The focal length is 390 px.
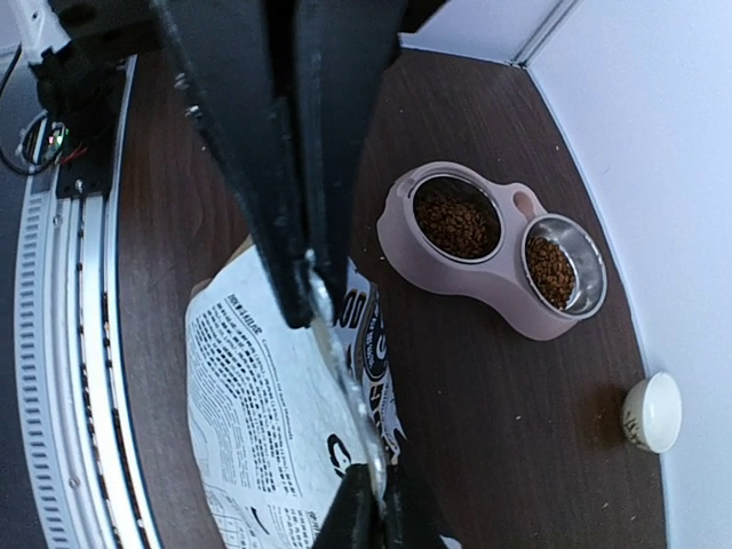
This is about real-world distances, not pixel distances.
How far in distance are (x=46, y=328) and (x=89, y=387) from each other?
3.08 inches

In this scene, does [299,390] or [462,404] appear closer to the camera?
[299,390]

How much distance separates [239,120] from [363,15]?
0.031 metres

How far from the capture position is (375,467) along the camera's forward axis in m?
0.081

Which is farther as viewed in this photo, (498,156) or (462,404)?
(498,156)

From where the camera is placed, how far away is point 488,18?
58.9 centimetres

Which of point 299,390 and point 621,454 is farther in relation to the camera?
point 621,454

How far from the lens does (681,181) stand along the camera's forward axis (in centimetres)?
45.2

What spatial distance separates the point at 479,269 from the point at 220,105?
14.85 inches

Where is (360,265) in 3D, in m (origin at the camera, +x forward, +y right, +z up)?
(0.425, -0.012, 0.006)

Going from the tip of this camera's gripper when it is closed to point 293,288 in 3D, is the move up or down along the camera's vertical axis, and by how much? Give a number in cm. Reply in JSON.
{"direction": "up", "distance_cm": 5.1}

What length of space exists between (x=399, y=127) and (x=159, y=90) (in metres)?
0.332

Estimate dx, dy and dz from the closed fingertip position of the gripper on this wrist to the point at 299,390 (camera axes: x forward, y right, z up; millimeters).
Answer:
(49, -29, 9)

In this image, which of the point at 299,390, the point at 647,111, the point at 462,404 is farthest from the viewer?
the point at 647,111

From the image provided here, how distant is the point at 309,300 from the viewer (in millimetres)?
85

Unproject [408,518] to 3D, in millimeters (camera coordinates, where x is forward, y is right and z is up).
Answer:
(65, 7, -48)

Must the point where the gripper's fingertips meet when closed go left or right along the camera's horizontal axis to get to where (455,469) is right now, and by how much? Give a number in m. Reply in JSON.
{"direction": "right", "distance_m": 0.090}

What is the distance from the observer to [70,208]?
13.35 inches

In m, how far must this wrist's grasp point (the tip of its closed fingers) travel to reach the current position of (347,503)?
0.023

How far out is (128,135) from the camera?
15.34 inches

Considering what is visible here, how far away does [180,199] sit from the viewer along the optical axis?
387 millimetres

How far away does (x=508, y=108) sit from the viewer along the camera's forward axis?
23.85 inches

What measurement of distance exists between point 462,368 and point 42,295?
0.469 metres

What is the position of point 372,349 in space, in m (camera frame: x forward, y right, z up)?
(0.228, 0.000, -0.046)

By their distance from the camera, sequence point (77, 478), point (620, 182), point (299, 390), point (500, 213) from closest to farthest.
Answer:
point (299, 390) → point (77, 478) → point (500, 213) → point (620, 182)

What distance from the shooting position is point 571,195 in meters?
0.581

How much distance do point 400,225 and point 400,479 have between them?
34.5 cm
